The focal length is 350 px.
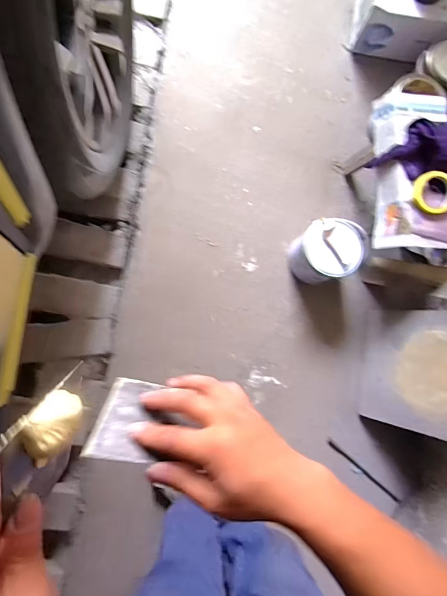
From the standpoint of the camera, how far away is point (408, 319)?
3.298 feet

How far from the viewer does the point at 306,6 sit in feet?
3.869

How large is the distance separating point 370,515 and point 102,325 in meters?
0.885

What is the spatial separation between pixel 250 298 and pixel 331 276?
0.243m

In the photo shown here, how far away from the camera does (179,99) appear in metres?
1.026

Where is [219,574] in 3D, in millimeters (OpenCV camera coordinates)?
(-8, 550, 703)

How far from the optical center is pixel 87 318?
40.66 inches

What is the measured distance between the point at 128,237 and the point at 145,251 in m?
0.085

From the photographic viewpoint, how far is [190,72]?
1.049 m

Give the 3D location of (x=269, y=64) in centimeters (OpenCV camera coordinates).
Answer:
(14.7, -74.7, 113.0)

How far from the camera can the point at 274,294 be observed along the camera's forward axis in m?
1.041

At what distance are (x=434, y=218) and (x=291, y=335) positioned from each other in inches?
18.72

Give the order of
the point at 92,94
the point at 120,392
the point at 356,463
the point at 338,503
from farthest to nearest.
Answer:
the point at 356,463
the point at 92,94
the point at 120,392
the point at 338,503

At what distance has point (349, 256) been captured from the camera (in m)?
0.907

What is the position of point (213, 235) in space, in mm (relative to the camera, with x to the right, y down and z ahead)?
(-30, -185, 1050)

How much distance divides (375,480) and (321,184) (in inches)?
35.32

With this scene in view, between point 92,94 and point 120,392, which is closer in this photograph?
point 120,392

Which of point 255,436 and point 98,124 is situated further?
point 98,124

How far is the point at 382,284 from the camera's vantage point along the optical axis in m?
1.097

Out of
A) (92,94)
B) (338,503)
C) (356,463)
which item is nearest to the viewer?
(338,503)

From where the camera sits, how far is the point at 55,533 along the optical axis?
0.970m

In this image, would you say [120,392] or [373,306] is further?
[373,306]

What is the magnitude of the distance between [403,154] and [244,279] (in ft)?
1.679
